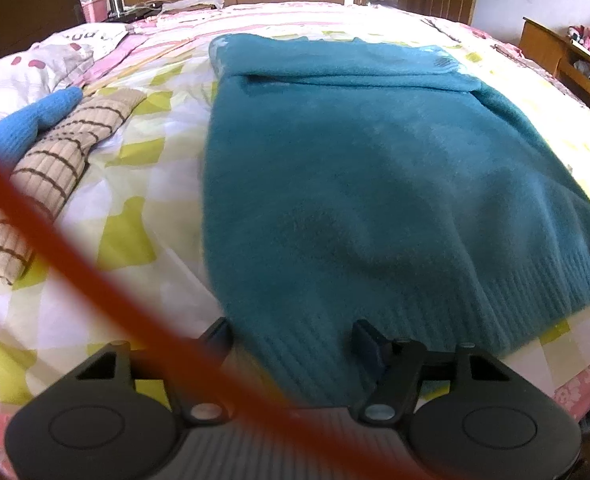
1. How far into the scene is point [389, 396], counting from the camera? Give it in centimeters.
6.4 cm
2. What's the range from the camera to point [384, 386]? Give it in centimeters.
6.9 cm
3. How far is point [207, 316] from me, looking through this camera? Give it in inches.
6.3 in
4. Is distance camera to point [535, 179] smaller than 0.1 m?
No
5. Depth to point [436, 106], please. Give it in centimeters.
30.9 cm
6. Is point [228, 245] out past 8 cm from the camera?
Yes
